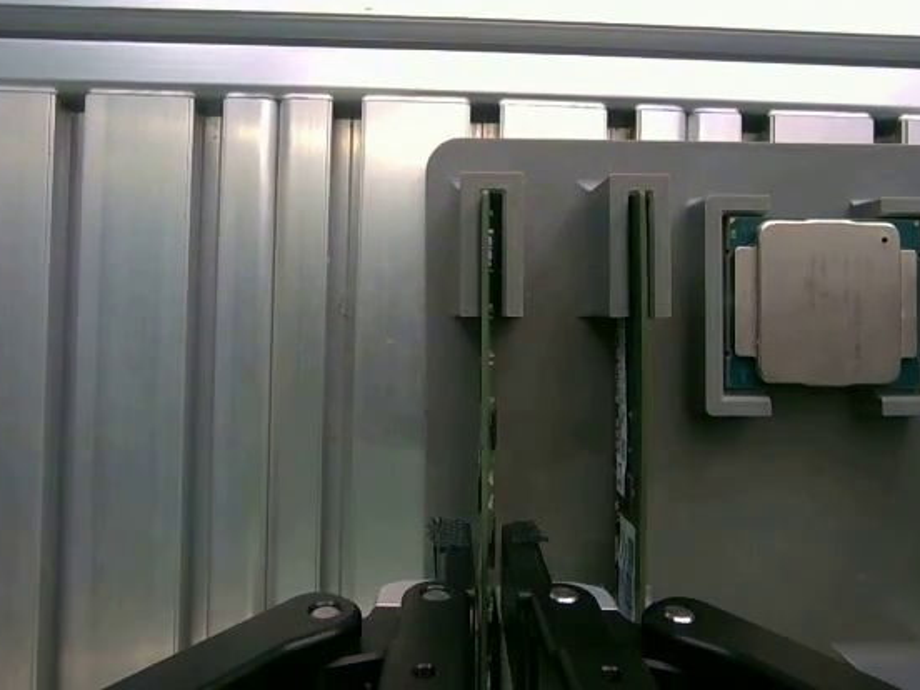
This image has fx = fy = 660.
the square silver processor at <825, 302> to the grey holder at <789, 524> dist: 6 cm
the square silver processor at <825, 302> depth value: 17 cm
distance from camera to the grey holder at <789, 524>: 18 cm
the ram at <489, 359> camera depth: 16 cm
